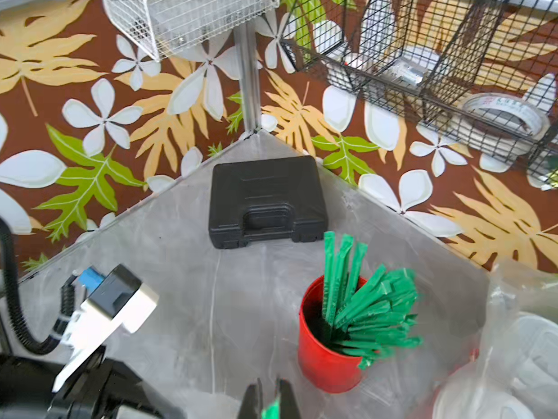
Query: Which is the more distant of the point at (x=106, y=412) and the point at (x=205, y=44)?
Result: point at (x=205, y=44)
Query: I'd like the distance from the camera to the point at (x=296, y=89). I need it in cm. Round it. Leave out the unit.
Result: 73
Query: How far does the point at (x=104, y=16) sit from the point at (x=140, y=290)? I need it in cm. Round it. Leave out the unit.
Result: 51
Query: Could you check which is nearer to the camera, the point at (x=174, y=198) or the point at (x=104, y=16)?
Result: point at (x=104, y=16)
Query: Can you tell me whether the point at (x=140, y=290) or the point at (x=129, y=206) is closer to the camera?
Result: point at (x=140, y=290)
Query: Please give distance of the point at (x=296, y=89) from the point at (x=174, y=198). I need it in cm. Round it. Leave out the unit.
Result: 37
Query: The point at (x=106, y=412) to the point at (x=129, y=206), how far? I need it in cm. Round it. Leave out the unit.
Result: 60
